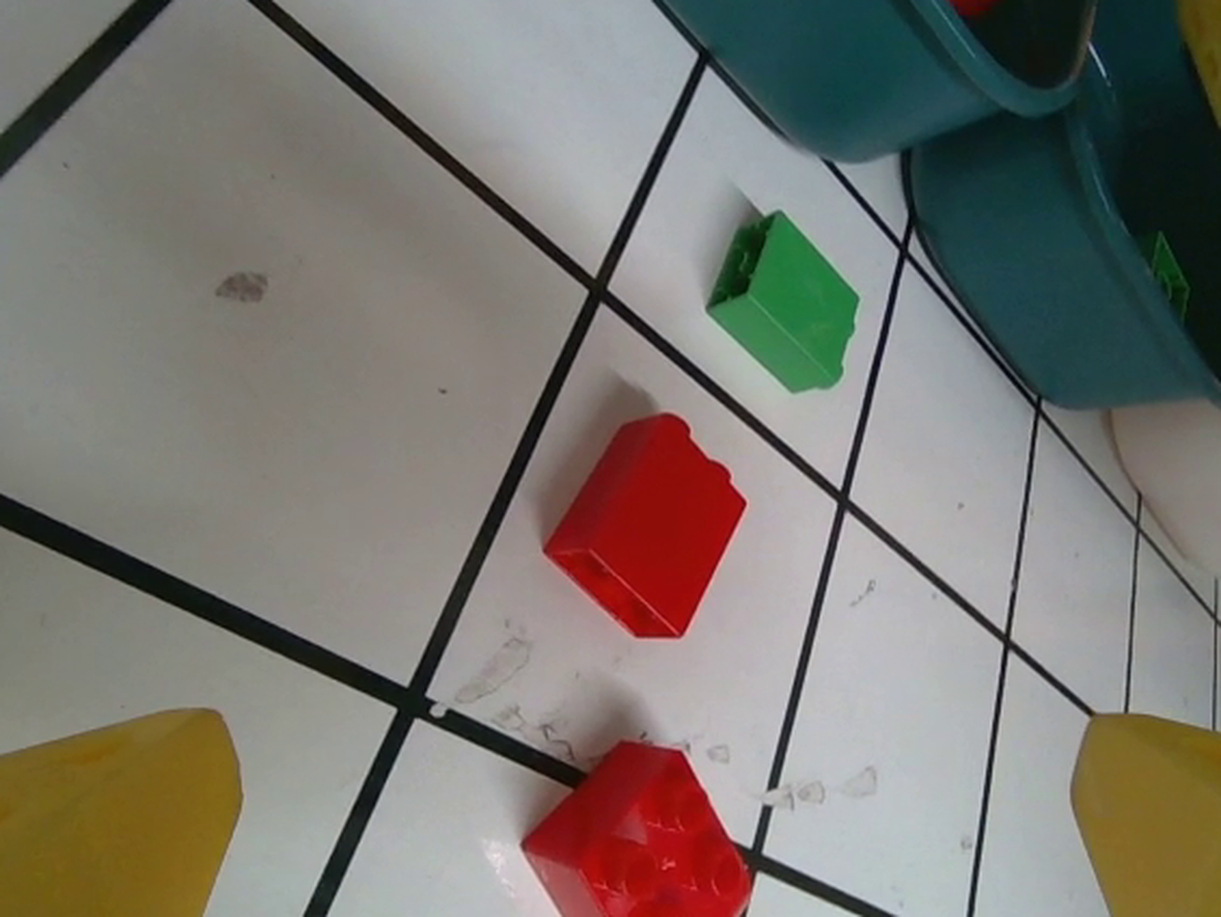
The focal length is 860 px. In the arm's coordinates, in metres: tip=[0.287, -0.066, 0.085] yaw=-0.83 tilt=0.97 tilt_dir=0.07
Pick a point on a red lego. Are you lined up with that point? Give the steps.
Red lego: pixel (639, 868)
Going straight down, the gripper lands at: (361, 716)
Error right in the picture ≈ 0.048 m
Error up in the picture ≈ -0.029 m
Picture right, in the arm's axes = (cos(yaw), sin(yaw)) = (cos(-0.83), sin(-0.83)) = (0.675, -0.738)
Picture up, in the arm's axes = (-sin(yaw), cos(yaw)) = (0.738, 0.675)
Move = error right × picture right + error up × picture up = 0.048 × (0.675, -0.738) + (-0.029) × (0.738, 0.675) = (0.011, -0.055) m
New position = tip + move = (0.287, -0.066) + (0.011, -0.055) = (0.298, -0.121) m
Length of the move = √(0.011² + (-0.055)²) = 0.056 m
Lined up (within 0.02 m)? 0.056 ≥ 0.02, so no
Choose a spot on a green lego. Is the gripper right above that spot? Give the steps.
Green lego: pixel (784, 303)
Going straight down, the gripper lands at: (361, 716)
Error right in the picture ≈ 0.098 m
Error up in the picture ≈ 0.099 m
Picture right, in the arm's axes = (cos(yaw), sin(yaw)) = (cos(-0.83), sin(-0.83)) = (0.675, -0.738)
Picture up, in the arm's axes = (-sin(yaw), cos(yaw)) = (0.738, 0.675)
Move = error right × picture right + error up × picture up = 0.098 × (0.675, -0.738) + 0.099 × (0.738, 0.675) = (0.139, -0.005) m
New position = tip + move = (0.287, -0.066) + (0.139, -0.005) = (0.426, -0.071) m
Length of the move = √(0.139² + (-0.005)²) = 0.139 m
Lined up (within 0.02 m)? 0.139 ≥ 0.02, so no
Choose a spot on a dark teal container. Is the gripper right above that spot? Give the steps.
Dark teal container: pixel (831, 29)
Going straight down, the gripper lands at: (361, 716)
Error right in the picture ≈ 0.085 m
Error up in the picture ≈ 0.158 m
Picture right, in the arm's axes = (cos(yaw), sin(yaw)) = (cos(-0.83), sin(-0.83)) = (0.675, -0.738)
Picture up, in the arm's axes = (-sin(yaw), cos(yaw)) = (0.738, 0.675)
Move = error right × picture right + error up × picture up = 0.085 × (0.675, -0.738) + 0.158 × (0.738, 0.675) = (0.174, 0.044) m
New position = tip + move = (0.287, -0.066) + (0.174, 0.044) = (0.461, -0.022) m
Length of the move = √(0.174² + 0.044²) = 0.179 m
Lined up (within 0.02 m)? 0.179 ≥ 0.02, so no
